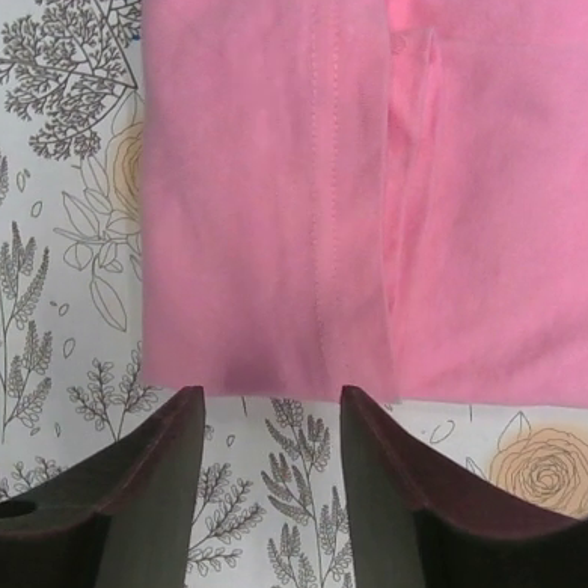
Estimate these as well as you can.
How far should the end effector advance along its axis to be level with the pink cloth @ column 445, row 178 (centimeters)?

~8 cm.

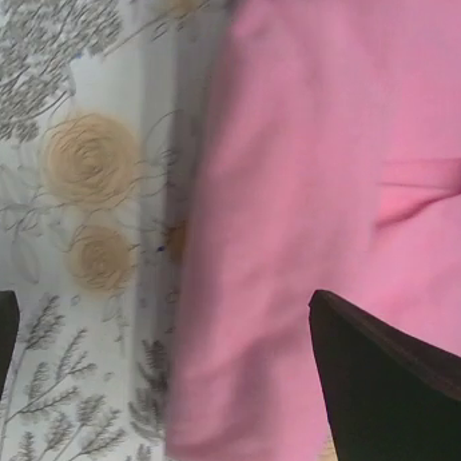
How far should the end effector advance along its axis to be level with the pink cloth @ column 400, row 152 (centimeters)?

~11 cm.

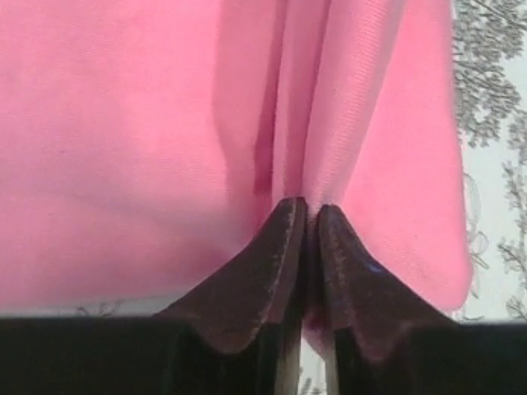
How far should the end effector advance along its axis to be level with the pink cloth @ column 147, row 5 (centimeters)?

~4 cm.

